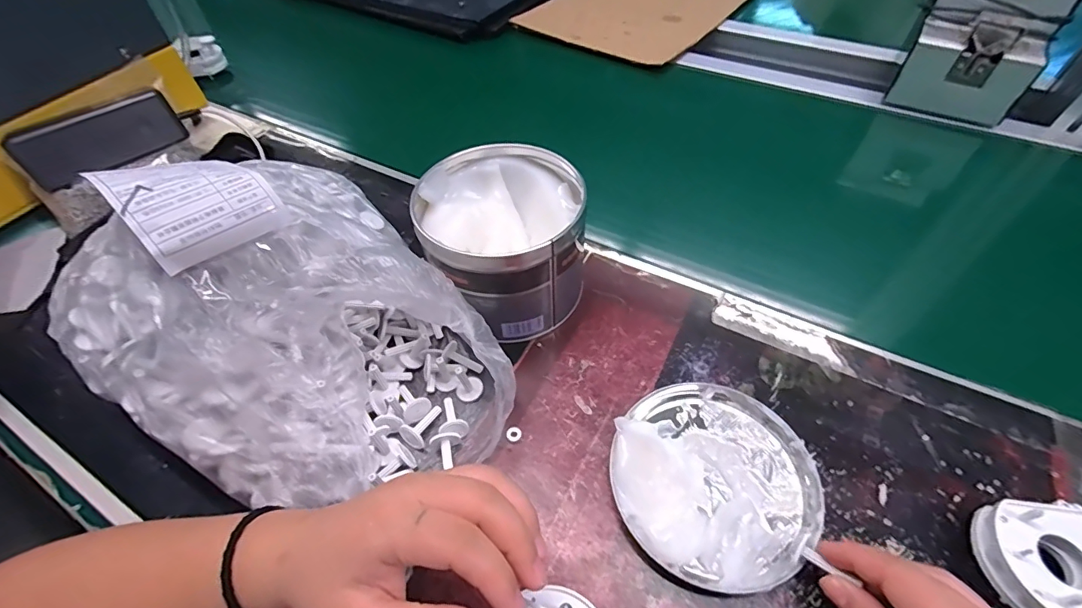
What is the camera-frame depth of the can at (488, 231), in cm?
38.5
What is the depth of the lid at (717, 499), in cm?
30.1
